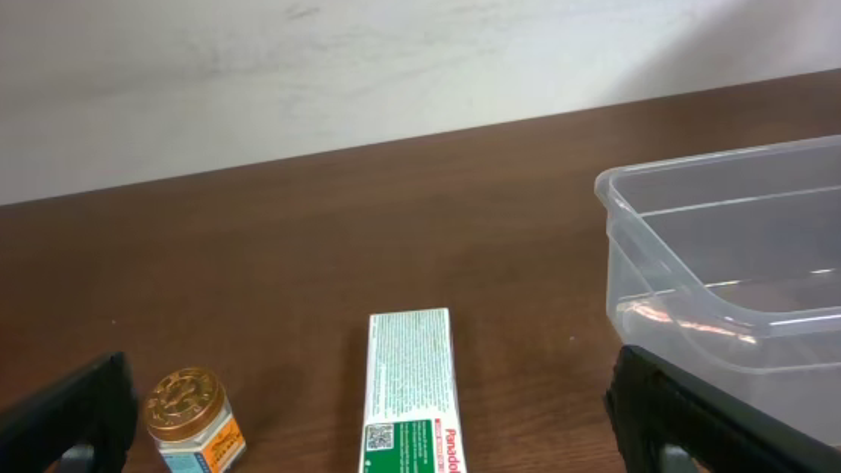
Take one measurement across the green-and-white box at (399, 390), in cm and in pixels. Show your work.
True size ≈ 4.7 cm
Edge pixels: (367, 390), (455, 390)
Apparent size = 455 - 367 = 88 px
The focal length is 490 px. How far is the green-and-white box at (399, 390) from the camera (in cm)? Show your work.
Depth = focal length × true size / apparent size = 490 × 4.7 / 88 = 26.2 cm
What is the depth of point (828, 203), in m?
0.301
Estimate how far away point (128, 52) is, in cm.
56.2
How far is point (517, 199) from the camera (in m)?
0.467
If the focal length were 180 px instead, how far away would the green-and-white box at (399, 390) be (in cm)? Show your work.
Depth = focal length × true size / apparent size = 180 × 4.7 / 88 = 9.6 cm
